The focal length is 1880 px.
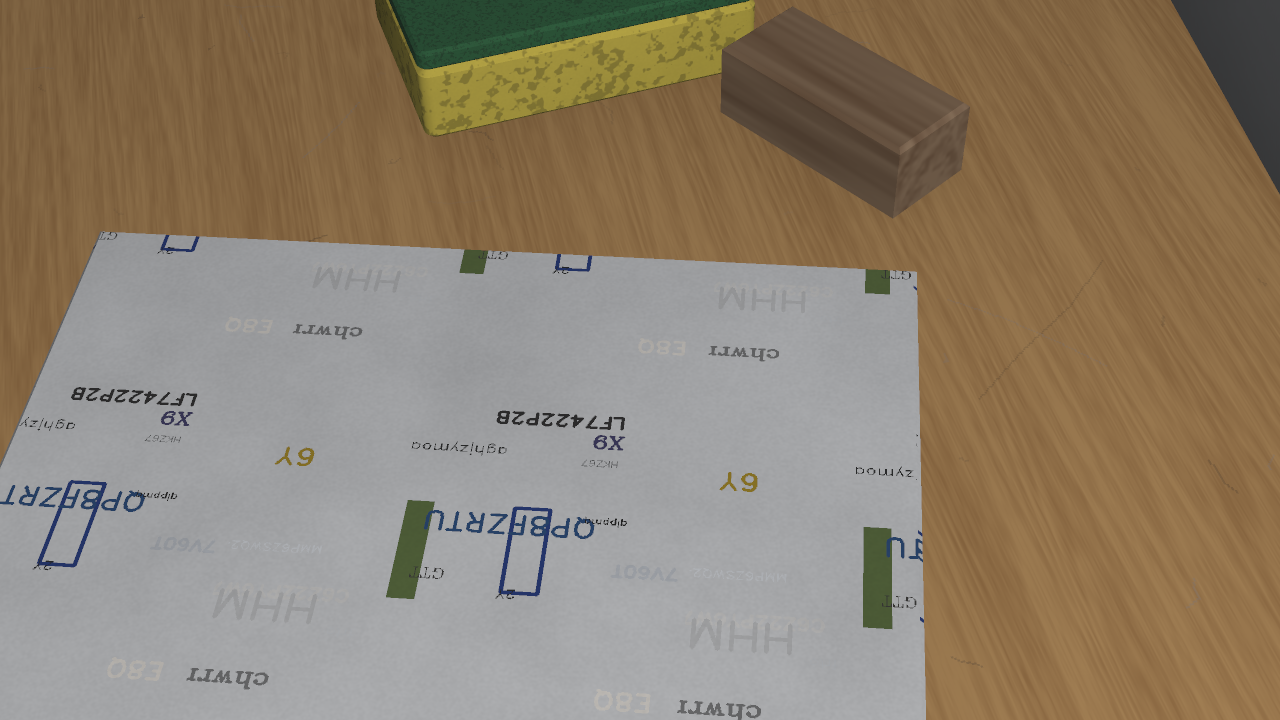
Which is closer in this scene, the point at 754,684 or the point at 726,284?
the point at 754,684

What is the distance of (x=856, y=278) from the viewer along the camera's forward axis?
0.38m

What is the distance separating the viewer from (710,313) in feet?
1.23

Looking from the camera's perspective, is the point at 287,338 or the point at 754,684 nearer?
the point at 754,684

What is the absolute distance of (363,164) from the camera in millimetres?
511

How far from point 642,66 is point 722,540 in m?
0.22

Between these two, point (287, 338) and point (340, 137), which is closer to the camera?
point (287, 338)

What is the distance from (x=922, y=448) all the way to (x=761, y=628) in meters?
0.13

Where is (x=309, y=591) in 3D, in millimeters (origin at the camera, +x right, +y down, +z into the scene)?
(-58, 40, 327)

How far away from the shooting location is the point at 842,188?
0.50 m

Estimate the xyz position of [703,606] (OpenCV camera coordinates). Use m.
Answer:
(0.011, 0.043, 0.324)

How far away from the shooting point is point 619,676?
0.31 meters

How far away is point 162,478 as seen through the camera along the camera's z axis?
13.61 inches

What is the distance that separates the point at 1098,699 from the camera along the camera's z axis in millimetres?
387

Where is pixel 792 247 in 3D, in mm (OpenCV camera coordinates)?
(39, -29, 485)

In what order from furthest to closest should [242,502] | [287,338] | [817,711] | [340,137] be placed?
[340,137] > [287,338] > [242,502] > [817,711]

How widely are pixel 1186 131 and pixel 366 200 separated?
22.4 cm

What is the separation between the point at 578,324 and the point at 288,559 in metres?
0.08

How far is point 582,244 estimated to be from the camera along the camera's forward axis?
0.49 m

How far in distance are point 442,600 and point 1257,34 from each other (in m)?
0.29

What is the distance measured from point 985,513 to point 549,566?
132 millimetres

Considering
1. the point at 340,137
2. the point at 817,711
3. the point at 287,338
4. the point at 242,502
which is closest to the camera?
the point at 817,711

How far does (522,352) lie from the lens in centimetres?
36.7
